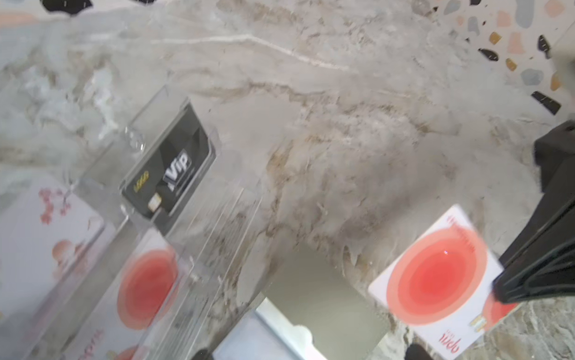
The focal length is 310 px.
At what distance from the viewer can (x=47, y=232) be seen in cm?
19.8

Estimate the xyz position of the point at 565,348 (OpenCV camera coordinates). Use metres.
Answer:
(0.299, 0.168, 0.312)

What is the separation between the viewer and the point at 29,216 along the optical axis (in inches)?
7.53

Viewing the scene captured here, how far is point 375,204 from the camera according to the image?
368 millimetres

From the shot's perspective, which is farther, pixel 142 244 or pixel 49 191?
pixel 142 244

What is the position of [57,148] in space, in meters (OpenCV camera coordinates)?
(-0.233, -0.030, 0.338)

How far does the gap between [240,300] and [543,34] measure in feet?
2.282

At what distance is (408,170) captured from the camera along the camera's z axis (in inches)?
15.95

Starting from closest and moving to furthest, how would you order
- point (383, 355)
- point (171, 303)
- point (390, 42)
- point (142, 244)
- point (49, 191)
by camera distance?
1. point (49, 191)
2. point (142, 244)
3. point (171, 303)
4. point (383, 355)
5. point (390, 42)

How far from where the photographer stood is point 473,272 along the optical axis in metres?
0.151

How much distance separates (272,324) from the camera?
0.274 meters

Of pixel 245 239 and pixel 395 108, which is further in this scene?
pixel 395 108

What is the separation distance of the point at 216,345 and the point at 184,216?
119 millimetres

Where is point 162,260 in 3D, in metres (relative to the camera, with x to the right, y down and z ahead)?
(-0.093, 0.057, 0.242)

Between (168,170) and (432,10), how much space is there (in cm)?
72.6

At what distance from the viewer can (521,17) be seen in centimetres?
58.4

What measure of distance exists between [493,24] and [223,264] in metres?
0.696

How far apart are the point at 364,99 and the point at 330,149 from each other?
116 mm

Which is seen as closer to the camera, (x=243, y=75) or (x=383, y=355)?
(x=383, y=355)

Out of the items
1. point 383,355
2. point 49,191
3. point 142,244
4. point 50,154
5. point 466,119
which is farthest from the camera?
point 466,119

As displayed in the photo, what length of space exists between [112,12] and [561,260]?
562mm

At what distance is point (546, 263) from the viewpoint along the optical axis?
14.8 centimetres

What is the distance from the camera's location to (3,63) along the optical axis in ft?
1.260
